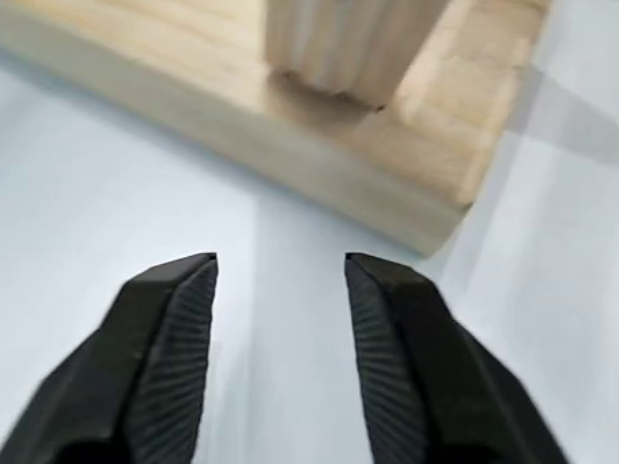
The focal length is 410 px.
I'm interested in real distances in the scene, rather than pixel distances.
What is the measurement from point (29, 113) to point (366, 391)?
0.518 feet

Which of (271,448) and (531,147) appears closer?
(271,448)

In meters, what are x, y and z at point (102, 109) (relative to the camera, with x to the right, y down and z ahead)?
(-0.080, -0.048, 0.155)

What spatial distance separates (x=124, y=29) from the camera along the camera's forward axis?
14.0 cm

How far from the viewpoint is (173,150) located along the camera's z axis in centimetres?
15.0

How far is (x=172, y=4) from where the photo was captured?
147 millimetres

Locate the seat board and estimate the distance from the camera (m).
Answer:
[173, 85], 0.136 m

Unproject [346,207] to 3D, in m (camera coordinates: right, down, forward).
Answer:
(0.012, -0.008, 0.142)

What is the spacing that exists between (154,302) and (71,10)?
133 millimetres

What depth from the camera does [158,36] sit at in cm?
14.0

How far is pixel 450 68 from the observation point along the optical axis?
14.4 cm

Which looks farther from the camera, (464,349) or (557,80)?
(557,80)

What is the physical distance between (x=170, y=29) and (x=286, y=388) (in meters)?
0.125

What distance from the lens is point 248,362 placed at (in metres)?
0.117

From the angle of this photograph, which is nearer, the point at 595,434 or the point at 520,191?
the point at 595,434

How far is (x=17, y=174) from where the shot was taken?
140 mm

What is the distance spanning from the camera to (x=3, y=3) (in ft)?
0.471

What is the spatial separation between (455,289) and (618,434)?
0.057 m
